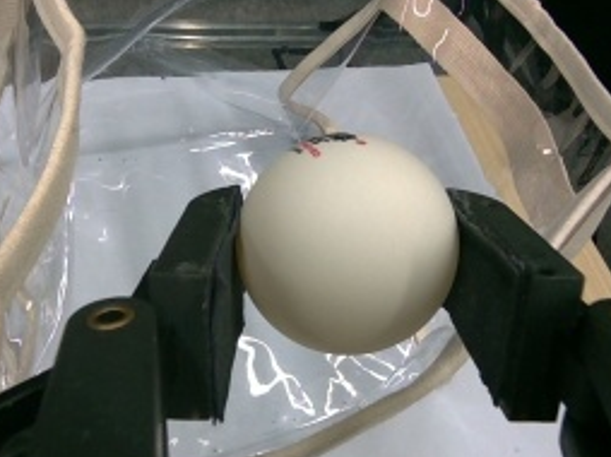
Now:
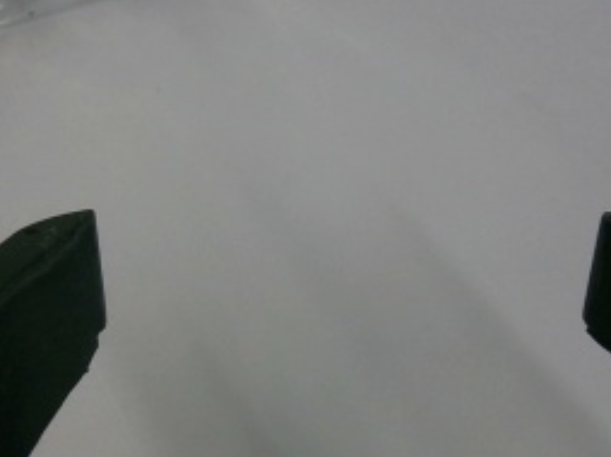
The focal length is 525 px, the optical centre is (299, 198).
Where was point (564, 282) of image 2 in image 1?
out of view
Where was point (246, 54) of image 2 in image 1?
out of view
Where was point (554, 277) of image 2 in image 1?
out of view
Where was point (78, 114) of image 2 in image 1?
out of view
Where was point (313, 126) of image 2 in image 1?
out of view
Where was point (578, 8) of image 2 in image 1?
out of view
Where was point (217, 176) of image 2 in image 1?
out of view
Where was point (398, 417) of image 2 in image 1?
out of view
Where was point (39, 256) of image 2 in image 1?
on the gripper
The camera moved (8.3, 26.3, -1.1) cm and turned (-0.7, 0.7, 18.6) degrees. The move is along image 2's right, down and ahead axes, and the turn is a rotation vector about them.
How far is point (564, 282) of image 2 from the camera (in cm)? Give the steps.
Same point in image 1: out of view, so can't triangulate
Depth by eye ≈ 21.6 cm
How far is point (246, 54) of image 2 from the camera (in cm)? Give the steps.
Same point in image 1: out of view, so can't triangulate
Depth by eye ≈ 27.0 cm
